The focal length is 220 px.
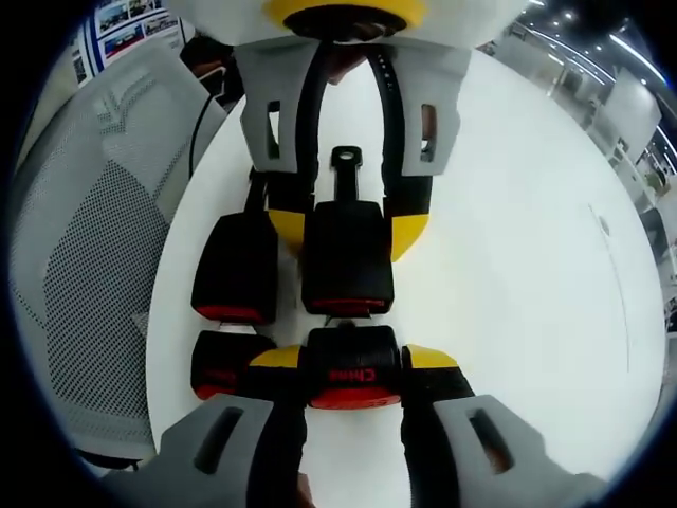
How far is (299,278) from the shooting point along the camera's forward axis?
0.152 m

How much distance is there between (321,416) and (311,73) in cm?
17.4

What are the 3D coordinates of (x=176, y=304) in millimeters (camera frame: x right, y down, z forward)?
(-134, 39, 139)

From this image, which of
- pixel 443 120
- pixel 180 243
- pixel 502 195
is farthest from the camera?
pixel 502 195

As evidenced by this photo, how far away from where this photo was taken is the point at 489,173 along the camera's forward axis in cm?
21.8

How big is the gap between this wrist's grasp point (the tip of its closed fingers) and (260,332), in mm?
60

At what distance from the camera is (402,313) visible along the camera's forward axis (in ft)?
0.475

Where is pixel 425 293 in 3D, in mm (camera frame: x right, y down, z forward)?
(58, 28, 152)

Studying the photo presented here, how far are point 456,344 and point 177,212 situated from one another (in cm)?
27.5

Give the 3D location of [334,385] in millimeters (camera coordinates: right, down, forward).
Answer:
(-5, 66, 100)

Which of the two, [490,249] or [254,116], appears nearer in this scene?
[254,116]

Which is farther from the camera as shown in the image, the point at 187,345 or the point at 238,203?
the point at 238,203

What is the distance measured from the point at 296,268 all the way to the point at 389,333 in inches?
3.07

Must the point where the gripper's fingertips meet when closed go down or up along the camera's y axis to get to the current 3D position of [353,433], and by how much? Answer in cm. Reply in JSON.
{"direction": "down", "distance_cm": 4.8}

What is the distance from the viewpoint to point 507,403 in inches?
4.27

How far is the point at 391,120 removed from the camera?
8.1 cm

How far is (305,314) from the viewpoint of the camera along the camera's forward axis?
141 mm

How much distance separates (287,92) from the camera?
67mm

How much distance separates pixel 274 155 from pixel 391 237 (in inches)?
2.97

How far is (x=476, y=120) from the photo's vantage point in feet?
0.850

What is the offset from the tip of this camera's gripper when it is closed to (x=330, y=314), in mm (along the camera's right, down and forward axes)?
(-12, -27, 1)

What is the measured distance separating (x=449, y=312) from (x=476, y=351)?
0.124 feet

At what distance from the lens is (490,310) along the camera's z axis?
14.5cm

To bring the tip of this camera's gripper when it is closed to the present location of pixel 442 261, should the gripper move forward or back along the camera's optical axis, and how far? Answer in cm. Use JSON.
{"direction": "forward", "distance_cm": 3.9}

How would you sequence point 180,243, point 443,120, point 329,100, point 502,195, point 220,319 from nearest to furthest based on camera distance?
point 443,120, point 220,319, point 180,243, point 502,195, point 329,100

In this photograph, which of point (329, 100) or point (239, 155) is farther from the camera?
point (329, 100)

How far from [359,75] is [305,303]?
0.412m
